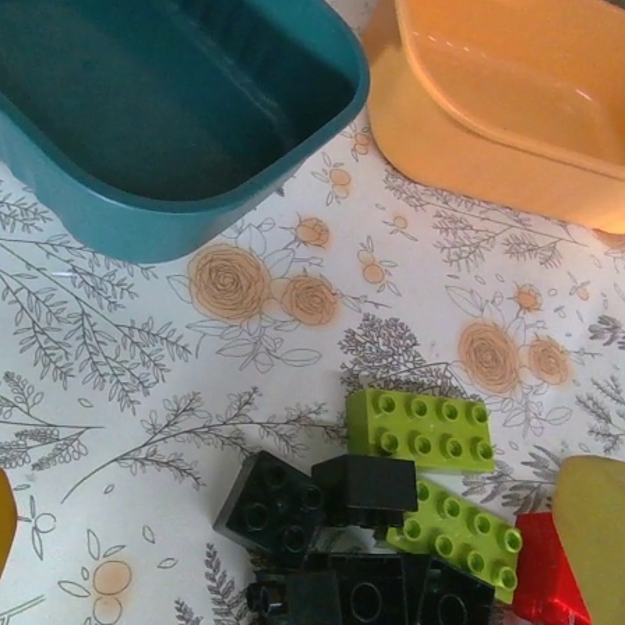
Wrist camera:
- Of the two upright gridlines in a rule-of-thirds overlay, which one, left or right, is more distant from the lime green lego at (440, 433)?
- Left
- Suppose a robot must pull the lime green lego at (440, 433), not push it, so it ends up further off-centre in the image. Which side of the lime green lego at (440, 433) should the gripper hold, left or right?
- Right
